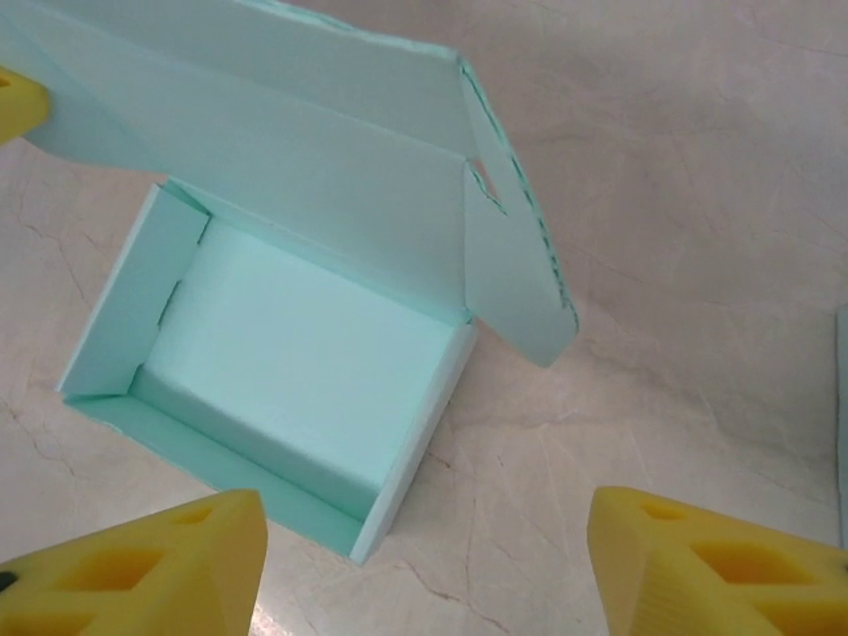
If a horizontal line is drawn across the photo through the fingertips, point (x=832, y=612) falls below it.
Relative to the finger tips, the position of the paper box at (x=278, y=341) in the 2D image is higher.
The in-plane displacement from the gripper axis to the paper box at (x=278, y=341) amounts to 3in to the left and 2in down.
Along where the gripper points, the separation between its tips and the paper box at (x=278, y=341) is 6in.
